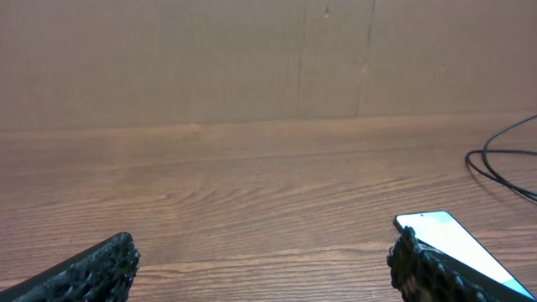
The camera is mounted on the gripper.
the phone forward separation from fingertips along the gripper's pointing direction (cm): 17.7
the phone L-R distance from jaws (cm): 20.5 right
